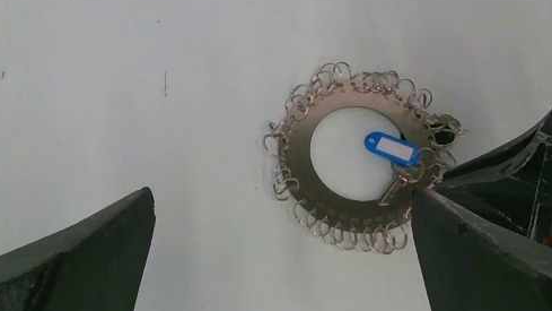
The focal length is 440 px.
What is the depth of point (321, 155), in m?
0.372
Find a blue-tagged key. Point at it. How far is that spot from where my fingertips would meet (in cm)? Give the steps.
Where the fingertips would meet: at (280, 201), depth ≈ 14.9 cm
Blue-tagged key: at (401, 152), depth ≈ 37.6 cm
Forward = object depth − fingertip depth = 37.6 − 14.9 = 22.7 cm
Right of the fingertips ≈ 10.0 cm
Down from the fingertips ≈ -1.5 cm
Straight-line distance = √(forward² + right² + down²) = √(22.7² + 10.0² + (-1.5)²) = 24.9 cm
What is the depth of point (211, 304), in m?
0.322
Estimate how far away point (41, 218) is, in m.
0.329
